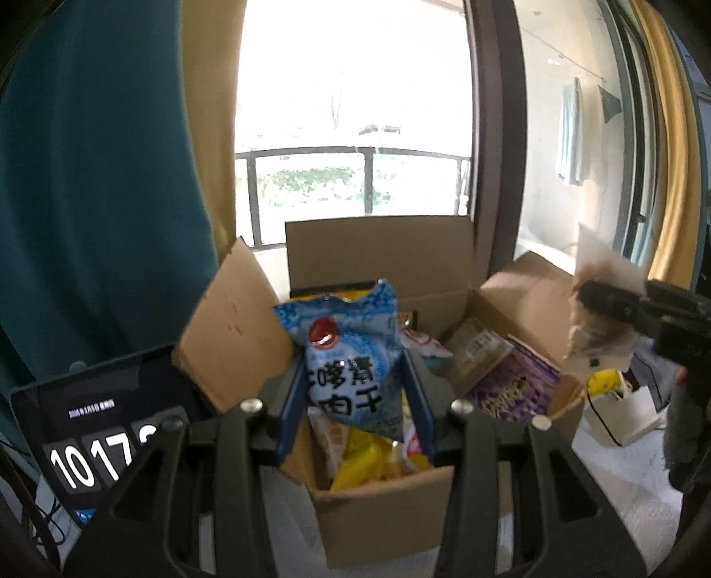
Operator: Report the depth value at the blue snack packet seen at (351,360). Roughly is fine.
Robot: 0.11 m
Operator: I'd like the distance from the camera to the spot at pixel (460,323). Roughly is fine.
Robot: 0.40 m
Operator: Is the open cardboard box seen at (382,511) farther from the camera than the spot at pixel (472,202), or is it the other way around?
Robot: the spot at pixel (472,202)
